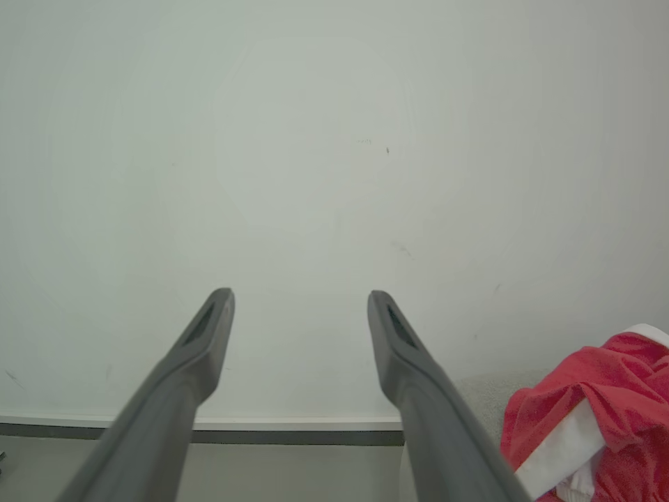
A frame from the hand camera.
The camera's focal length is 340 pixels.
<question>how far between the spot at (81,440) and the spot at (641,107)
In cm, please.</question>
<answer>124.0 cm</answer>
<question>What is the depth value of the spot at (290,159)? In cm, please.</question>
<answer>55.0 cm</answer>
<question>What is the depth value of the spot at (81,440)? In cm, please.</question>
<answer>71.4 cm</answer>
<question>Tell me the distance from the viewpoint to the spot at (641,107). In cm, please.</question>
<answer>51.3 cm</answer>
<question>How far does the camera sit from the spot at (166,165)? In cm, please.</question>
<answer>55.7 cm</answer>
